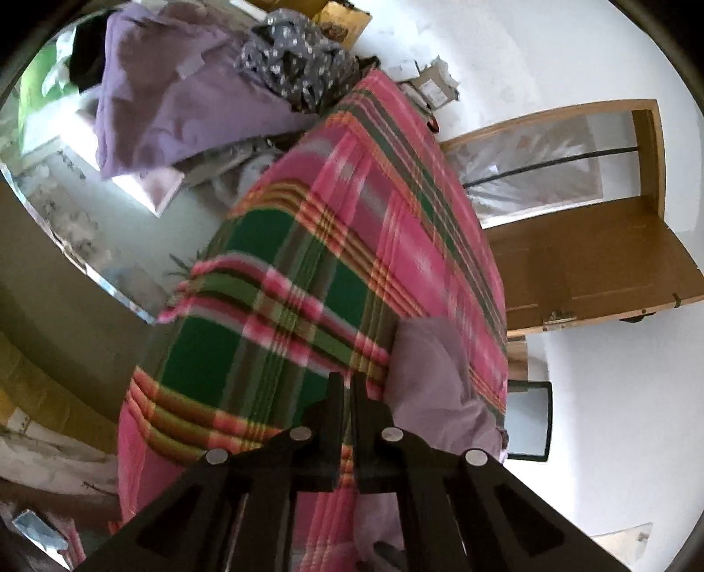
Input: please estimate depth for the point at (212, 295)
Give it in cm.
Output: roughly 12.0 centimeters
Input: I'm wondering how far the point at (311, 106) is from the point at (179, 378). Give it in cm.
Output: roughly 38.8 centimeters
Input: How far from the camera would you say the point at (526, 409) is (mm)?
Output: roughly 1080 millimeters
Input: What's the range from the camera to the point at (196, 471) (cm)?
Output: roughly 6.2 centimeters
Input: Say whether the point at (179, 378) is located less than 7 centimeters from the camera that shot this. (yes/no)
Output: no
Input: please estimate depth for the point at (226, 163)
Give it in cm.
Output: roughly 23.9 centimeters
